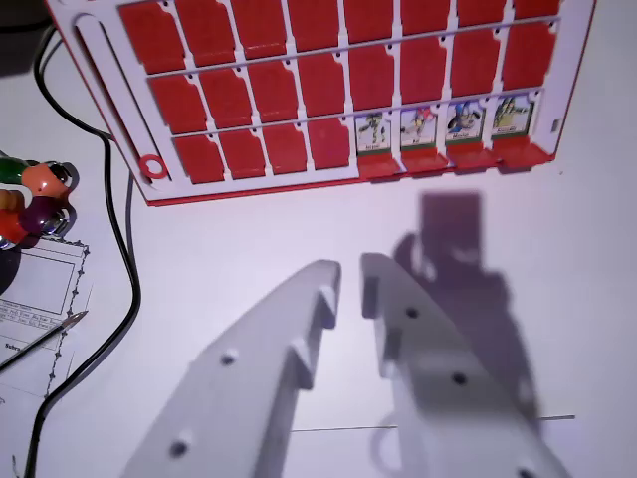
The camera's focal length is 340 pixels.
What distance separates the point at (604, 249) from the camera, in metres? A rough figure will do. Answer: Looks like 0.24 m.
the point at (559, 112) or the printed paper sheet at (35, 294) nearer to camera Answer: The point at (559, 112) is the nearer one.
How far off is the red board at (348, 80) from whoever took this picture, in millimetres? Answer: The red board at (348, 80) sits about 218 mm away.
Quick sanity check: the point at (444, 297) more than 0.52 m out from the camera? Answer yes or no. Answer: no
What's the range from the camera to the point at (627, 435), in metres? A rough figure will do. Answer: The point at (627, 435) sits about 0.22 m away.
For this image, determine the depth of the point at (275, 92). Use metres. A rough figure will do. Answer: About 0.22 m from the camera.
